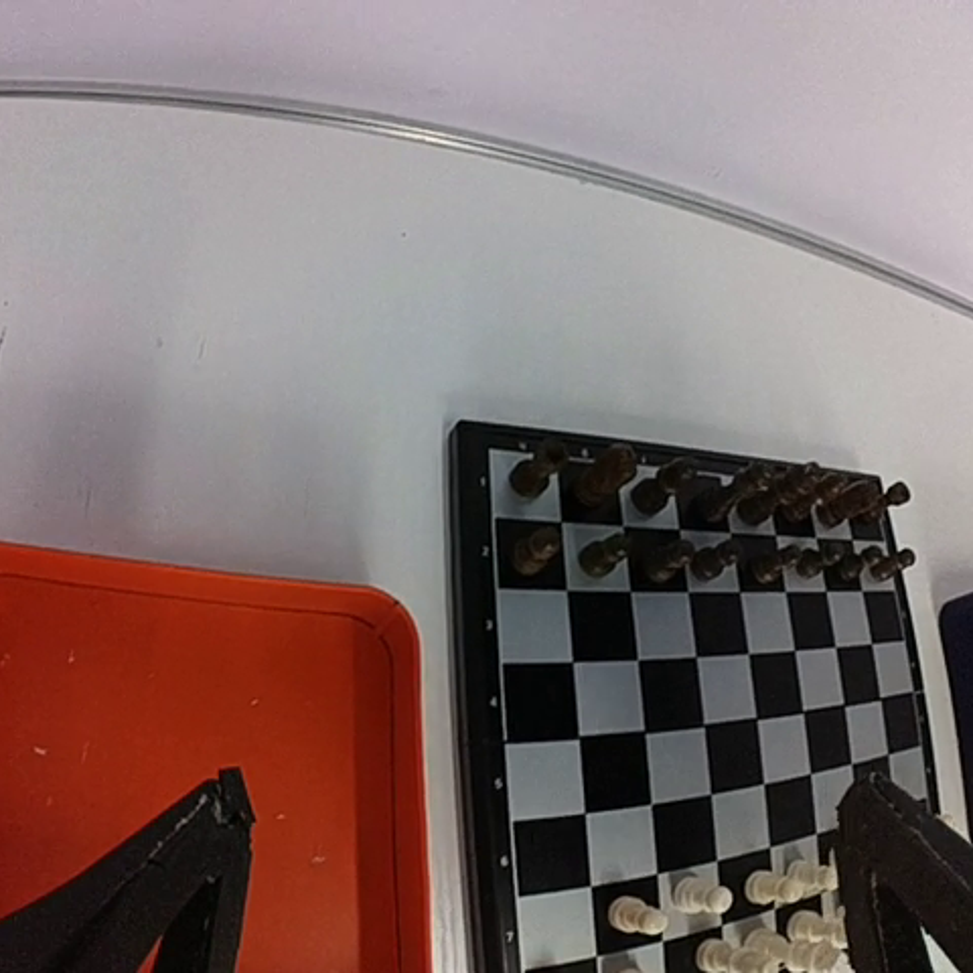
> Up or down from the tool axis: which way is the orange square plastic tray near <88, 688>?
down
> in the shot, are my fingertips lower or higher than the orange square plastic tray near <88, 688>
lower
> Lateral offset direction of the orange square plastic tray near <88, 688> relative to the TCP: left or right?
left
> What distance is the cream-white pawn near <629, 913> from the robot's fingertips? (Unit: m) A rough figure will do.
0.20 m
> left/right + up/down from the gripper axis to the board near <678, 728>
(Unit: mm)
right 60 mm, down 139 mm
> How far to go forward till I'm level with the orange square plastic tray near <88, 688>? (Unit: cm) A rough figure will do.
10 cm
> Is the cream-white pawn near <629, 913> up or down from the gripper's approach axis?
down
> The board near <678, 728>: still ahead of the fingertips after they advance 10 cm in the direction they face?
yes
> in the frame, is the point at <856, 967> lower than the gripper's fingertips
yes
